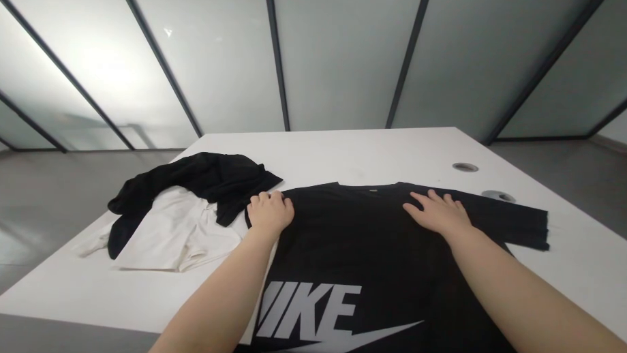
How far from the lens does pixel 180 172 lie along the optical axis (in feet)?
2.029

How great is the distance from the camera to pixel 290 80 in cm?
190.7

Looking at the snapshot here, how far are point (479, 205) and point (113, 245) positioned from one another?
0.891 meters

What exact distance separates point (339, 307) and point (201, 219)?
402mm

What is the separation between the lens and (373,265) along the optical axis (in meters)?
0.413

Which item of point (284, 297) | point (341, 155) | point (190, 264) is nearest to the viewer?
point (284, 297)

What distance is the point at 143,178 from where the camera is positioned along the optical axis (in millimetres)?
559

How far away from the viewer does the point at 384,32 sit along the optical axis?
1.758 m

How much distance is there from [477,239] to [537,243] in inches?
6.82

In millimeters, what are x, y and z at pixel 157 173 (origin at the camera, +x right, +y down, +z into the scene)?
(-468, -11, 588)

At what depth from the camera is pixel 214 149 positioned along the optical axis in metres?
0.846

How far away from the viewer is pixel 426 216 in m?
0.500

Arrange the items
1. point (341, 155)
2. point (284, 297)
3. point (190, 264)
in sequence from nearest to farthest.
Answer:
point (284, 297), point (190, 264), point (341, 155)

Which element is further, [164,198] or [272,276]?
[164,198]

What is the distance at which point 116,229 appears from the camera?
0.465 meters

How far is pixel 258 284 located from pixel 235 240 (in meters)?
0.160

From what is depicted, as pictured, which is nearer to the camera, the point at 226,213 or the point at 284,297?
the point at 284,297

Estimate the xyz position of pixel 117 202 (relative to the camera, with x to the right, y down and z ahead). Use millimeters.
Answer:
(-522, 90, 507)

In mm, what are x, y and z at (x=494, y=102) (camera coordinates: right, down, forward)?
(1658, -904, 2208)

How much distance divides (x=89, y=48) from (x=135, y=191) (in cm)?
243.0

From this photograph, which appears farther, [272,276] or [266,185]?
[266,185]

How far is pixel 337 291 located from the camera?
1.207 feet

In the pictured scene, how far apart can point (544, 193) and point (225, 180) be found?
0.892 m
